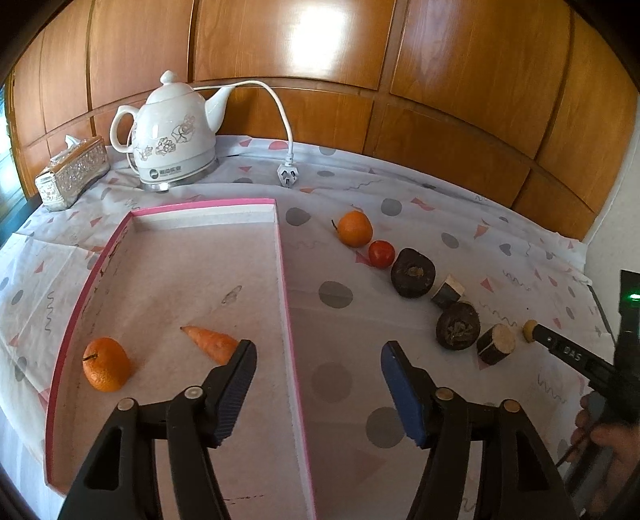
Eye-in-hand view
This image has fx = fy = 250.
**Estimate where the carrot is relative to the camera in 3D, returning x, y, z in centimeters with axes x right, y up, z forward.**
(-6.5, -4.4, 14.8)

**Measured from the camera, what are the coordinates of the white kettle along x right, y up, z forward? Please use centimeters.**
(-21.3, 19.2, 27.6)

